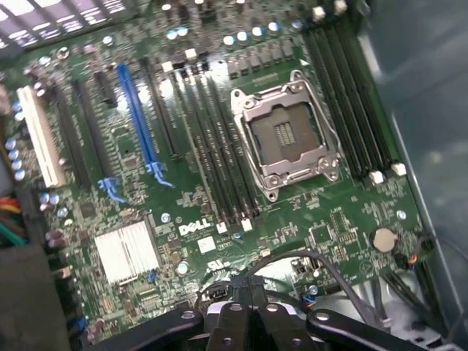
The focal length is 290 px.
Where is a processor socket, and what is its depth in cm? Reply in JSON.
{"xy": [288, 137], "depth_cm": 25.0}
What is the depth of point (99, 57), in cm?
25.4
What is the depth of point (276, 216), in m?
0.25
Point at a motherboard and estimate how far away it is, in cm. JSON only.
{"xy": [192, 139], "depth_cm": 25.0}
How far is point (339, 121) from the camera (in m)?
0.25
